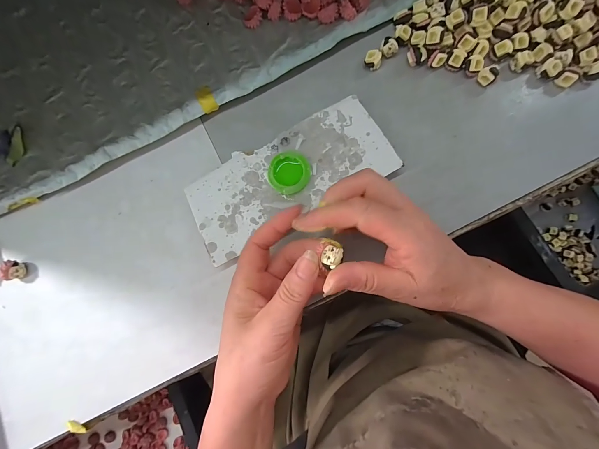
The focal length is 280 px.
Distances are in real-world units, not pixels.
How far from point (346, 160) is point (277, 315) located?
15.0cm

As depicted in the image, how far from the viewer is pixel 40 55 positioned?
31.8cm

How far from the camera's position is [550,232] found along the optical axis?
52.7 cm

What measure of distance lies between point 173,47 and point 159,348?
0.31m

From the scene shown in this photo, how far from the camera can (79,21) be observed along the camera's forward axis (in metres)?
0.32

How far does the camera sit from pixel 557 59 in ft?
0.82

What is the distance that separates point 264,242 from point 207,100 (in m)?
0.17

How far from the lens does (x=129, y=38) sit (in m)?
0.31

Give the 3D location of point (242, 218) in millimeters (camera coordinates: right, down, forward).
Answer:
(-53, -6, 261)

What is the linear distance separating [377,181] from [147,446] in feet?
2.20

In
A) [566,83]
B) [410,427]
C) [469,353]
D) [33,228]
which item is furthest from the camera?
[33,228]

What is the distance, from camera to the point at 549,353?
22.2cm

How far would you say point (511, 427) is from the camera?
163 mm

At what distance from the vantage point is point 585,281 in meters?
0.50

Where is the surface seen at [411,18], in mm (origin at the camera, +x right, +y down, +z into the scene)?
(111, -204, 276)

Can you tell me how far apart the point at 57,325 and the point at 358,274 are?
1.008 ft

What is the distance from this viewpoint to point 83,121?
298 millimetres

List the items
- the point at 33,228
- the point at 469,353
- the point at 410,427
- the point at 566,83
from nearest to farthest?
the point at 410,427, the point at 469,353, the point at 566,83, the point at 33,228

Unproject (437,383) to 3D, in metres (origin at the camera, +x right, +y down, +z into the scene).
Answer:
(0.105, 0.121, 0.212)

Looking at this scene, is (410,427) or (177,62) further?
(177,62)

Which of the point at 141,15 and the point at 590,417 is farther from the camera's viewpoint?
the point at 141,15

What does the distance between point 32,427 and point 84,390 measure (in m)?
0.07

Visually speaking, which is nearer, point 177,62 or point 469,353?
point 469,353
